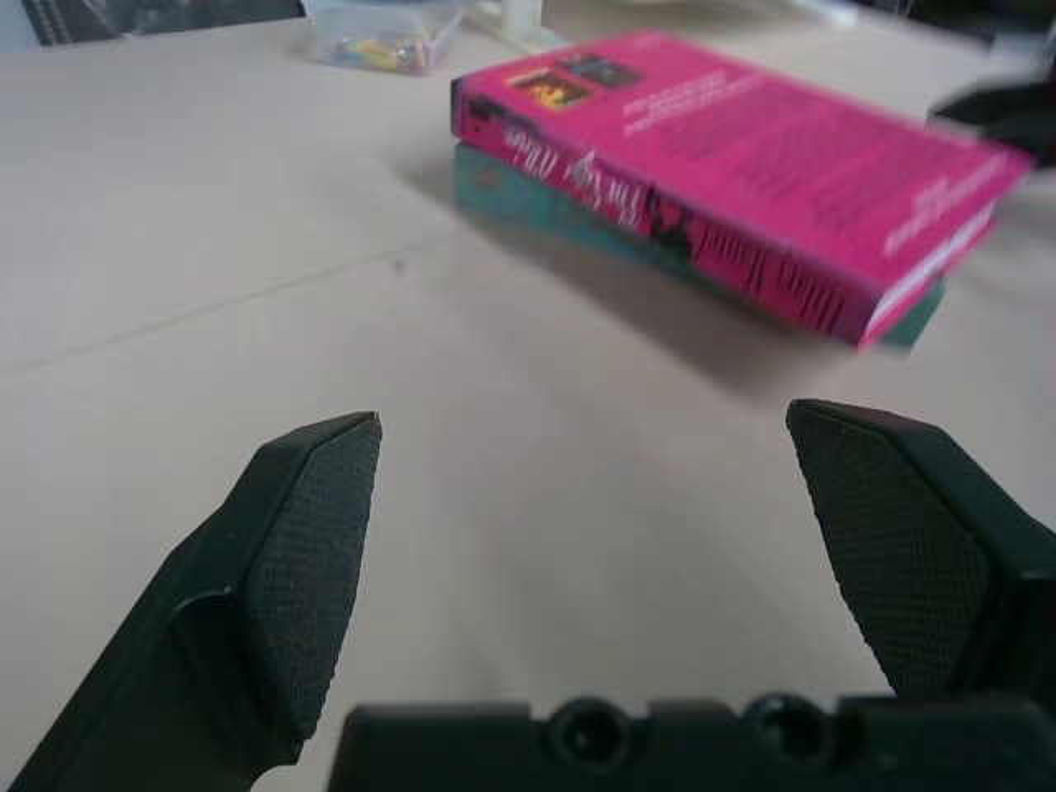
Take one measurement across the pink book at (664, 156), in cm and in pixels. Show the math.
Real size ≈ 24.6 cm
Edge pixels: (454, 86), (962, 257)
Size in pixels = √((962 − 454)² + (257 − 86)²) = 536 px
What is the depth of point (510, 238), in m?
0.33
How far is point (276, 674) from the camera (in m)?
0.07
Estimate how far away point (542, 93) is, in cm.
32.0
